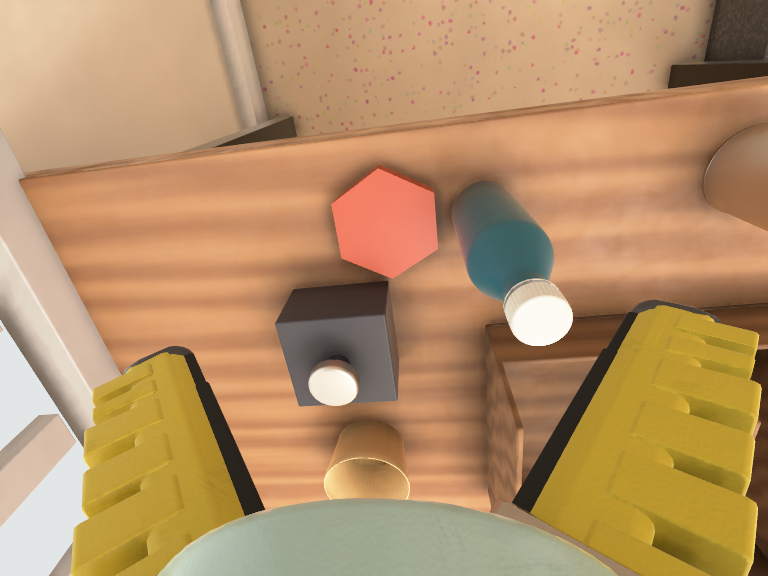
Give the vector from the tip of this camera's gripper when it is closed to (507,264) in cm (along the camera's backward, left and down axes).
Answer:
(-10.4, -6.0, -3.6)

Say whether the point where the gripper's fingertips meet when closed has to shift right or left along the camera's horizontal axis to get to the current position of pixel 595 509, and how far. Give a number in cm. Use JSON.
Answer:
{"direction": "right", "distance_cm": 2.3}

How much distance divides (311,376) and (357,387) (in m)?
0.036

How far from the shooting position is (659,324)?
0.089 metres

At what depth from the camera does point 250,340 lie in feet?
1.356

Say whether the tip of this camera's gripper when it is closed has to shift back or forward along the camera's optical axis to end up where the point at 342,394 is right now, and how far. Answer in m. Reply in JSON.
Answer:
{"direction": "forward", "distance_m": 0.206}

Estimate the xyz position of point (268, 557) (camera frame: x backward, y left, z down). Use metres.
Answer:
(-0.039, 0.011, 0.026)

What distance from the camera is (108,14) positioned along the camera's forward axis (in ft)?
1.851

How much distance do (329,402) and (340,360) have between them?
36 millimetres

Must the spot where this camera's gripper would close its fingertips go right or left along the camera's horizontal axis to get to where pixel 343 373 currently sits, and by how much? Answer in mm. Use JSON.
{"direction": "left", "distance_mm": 36}

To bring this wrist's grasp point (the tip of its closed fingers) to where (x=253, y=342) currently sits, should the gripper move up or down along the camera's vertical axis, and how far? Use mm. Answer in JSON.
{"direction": "down", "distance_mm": 32}

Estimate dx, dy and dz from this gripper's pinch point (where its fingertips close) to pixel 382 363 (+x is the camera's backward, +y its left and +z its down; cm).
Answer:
(-22.7, 0.7, 4.0)

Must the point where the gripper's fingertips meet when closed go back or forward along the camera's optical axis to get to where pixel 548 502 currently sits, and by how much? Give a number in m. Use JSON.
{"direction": "back", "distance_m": 0.057}

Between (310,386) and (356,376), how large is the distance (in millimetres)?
37

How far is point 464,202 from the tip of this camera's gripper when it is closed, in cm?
21.4

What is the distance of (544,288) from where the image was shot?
190 mm

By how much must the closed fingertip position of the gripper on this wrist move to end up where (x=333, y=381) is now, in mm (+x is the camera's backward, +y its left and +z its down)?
(-200, 44, 49)

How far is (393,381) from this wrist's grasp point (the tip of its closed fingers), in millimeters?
242

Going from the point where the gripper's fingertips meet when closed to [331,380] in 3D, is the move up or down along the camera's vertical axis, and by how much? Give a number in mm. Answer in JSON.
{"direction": "down", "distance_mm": 48}

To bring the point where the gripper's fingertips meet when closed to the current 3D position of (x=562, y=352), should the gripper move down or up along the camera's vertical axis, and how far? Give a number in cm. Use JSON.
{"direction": "down", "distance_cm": 3.0}
